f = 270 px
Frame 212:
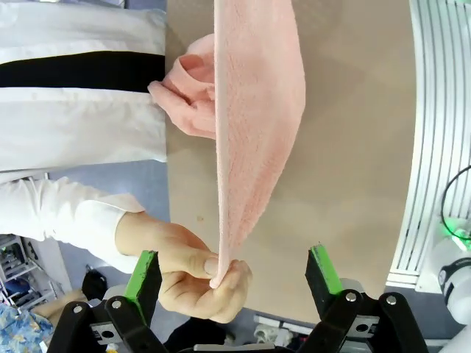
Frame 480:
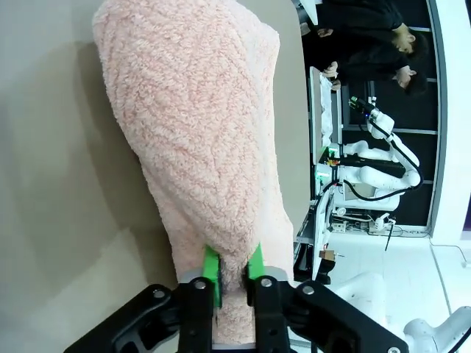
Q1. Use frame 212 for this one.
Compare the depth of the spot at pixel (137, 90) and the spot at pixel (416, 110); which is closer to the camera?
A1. the spot at pixel (416, 110)

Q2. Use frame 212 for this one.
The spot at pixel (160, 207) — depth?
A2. 192.8 centimetres

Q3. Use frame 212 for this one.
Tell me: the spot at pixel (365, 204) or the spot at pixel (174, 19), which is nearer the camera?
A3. the spot at pixel (365, 204)

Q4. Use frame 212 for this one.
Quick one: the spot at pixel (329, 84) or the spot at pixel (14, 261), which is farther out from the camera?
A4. the spot at pixel (14, 261)

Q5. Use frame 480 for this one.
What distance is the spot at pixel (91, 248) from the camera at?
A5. 13.4 centimetres

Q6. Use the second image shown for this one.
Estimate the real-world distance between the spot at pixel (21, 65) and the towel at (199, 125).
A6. 9.3 centimetres

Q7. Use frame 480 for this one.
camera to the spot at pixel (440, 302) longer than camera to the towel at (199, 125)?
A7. yes

